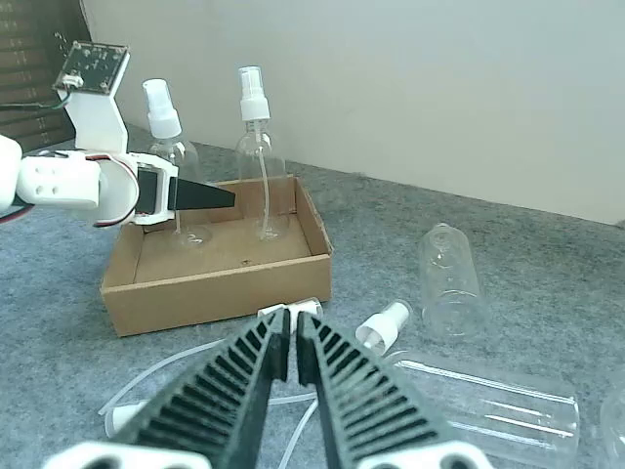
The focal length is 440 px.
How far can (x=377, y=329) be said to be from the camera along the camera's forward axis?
27.3 centimetres

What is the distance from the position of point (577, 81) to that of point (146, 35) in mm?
519

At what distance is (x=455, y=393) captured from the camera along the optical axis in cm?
25.5

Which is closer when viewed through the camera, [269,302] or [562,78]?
[269,302]

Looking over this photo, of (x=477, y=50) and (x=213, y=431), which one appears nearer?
(x=213, y=431)

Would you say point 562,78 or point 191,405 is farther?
point 562,78

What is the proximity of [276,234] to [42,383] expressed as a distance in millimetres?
208

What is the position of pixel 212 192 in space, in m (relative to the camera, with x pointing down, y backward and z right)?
(-0.033, -0.350, -0.089)

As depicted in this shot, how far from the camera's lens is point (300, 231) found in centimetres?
41.0

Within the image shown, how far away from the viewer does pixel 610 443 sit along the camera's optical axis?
22.6cm

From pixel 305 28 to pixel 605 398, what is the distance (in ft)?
1.384

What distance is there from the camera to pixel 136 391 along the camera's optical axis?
262 millimetres

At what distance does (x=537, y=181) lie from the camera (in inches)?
16.56

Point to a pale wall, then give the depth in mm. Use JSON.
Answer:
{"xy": [439, 88], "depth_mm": 427}

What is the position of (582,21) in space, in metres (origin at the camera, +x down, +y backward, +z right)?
(-0.168, -0.345, 0.203)

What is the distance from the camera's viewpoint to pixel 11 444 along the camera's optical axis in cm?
23.4

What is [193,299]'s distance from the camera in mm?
295

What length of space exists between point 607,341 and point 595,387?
45mm
